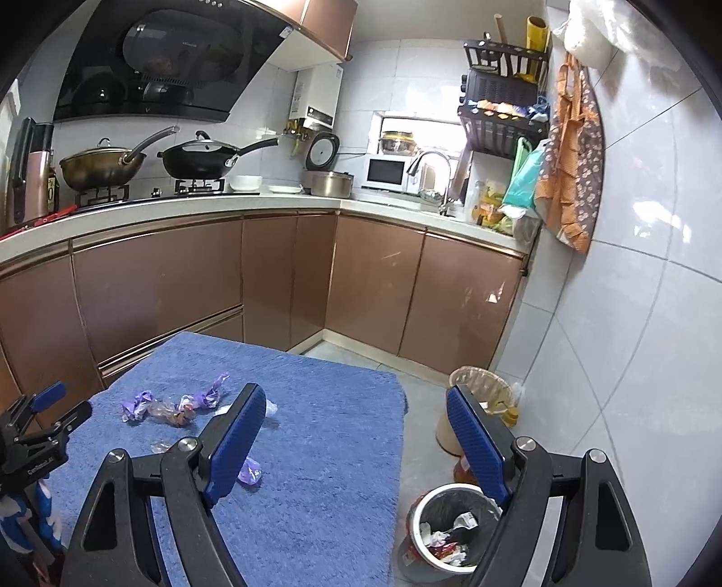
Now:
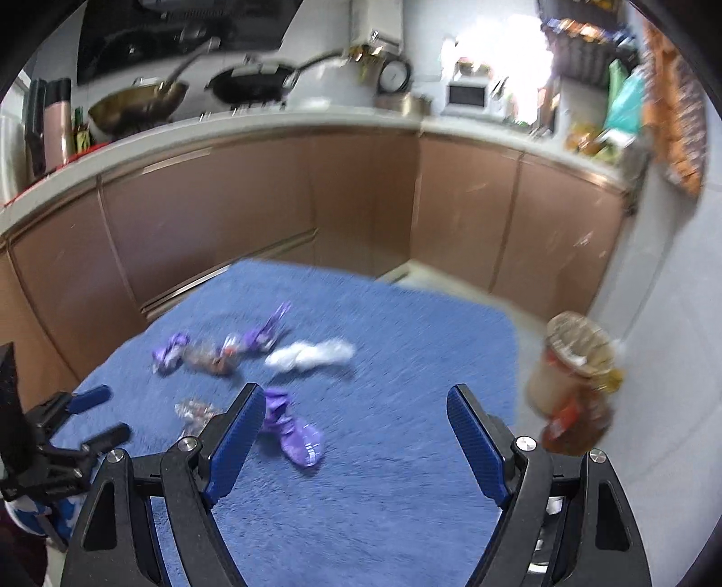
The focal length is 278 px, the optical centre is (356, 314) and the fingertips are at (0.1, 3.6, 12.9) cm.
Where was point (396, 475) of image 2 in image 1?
[314, 489]
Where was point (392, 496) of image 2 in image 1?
[313, 502]
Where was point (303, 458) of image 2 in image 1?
[249, 479]
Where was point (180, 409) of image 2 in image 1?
[155, 448]
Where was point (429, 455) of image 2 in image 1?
[335, 476]
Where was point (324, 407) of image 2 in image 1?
[258, 446]
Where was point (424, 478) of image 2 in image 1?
[333, 490]
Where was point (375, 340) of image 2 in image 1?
[291, 400]
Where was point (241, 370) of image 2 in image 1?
[195, 422]
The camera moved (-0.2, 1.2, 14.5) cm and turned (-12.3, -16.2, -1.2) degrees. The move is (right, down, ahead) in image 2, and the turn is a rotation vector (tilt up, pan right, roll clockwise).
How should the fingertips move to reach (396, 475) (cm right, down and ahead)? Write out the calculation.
In image 1: (314, 489)
Lens distortion: too large to triangulate
Depth by eye ≈ 23.9 cm
Right of the camera ≈ 4.0 cm
Down from the camera ≈ 15.9 cm
Offset = (right, down, depth) - fingertips = (4.0, 15.9, 23.9) - (0.1, 3.6, 12.9) = (3.9, 12.3, 11.0) cm
If I closed now, would that point be between the fingertips? no
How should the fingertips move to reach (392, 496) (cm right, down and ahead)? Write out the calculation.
In image 1: (313, 502)
Lens distortion: too large to triangulate
Depth by eye ≈ 22.2 cm
Right of the camera ≈ 3.4 cm
Down from the camera ≈ 17.3 cm
Offset = (right, down, depth) - fingertips = (3.4, 17.3, 22.2) - (0.1, 3.6, 12.9) = (3.3, 13.7, 9.3) cm
If I closed now, would that point be between the fingertips? no
